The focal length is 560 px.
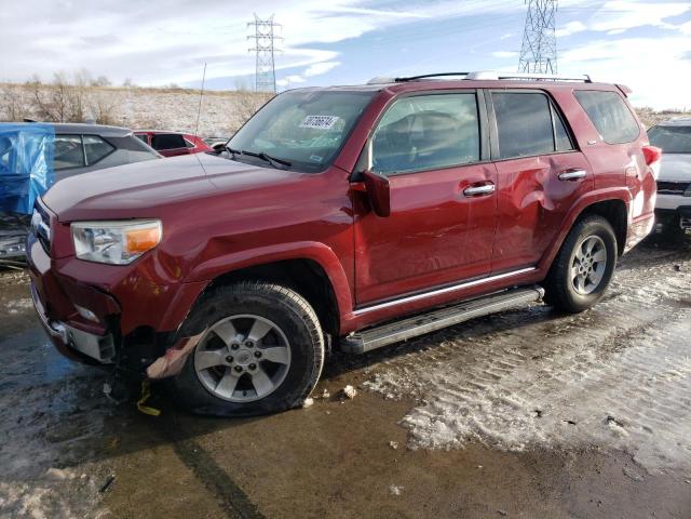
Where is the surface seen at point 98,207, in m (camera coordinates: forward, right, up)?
(2.88, -1.26, 0.27)

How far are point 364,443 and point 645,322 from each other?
3.10 metres

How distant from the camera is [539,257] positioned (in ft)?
14.6

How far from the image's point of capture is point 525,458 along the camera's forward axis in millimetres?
2928

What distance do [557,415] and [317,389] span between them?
4.85 feet

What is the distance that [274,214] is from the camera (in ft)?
9.98

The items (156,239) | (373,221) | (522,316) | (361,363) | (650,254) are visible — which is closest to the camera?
(156,239)

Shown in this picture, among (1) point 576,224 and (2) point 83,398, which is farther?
(1) point 576,224

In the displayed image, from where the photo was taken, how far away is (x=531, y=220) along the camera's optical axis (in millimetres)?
4223

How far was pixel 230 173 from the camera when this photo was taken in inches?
133

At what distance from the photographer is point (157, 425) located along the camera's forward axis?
10.5ft

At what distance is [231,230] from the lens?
2.92 meters

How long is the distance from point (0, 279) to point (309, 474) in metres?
4.83

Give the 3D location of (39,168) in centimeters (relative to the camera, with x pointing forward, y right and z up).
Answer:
(629, -343, 102)

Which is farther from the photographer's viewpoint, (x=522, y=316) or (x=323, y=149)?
(x=522, y=316)

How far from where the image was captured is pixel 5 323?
4719 mm

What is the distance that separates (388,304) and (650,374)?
1921 millimetres

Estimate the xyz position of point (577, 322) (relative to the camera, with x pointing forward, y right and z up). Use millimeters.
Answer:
(4855, 2004, -547)

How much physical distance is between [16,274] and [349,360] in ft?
14.0

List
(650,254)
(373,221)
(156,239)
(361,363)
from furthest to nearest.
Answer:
(650,254)
(361,363)
(373,221)
(156,239)

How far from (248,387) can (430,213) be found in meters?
1.56

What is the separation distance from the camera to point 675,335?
455cm

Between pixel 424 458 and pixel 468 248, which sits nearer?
pixel 424 458
